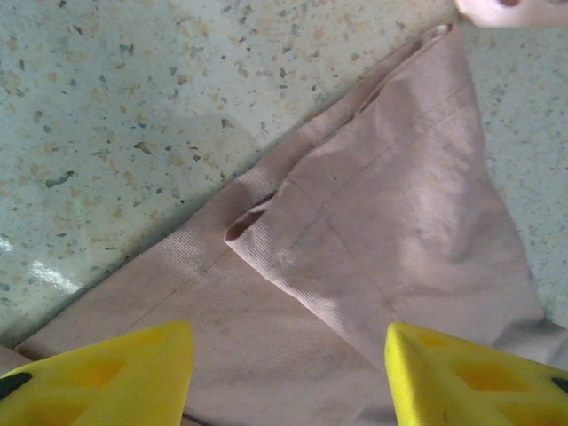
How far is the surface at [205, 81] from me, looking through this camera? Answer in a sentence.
It's 10.1 centimetres away.
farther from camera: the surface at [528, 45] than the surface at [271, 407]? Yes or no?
No
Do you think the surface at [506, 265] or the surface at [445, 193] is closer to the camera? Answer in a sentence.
The surface at [445, 193] is nearer.
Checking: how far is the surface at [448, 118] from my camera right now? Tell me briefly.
Roughly 14.2 centimetres from the viewpoint.
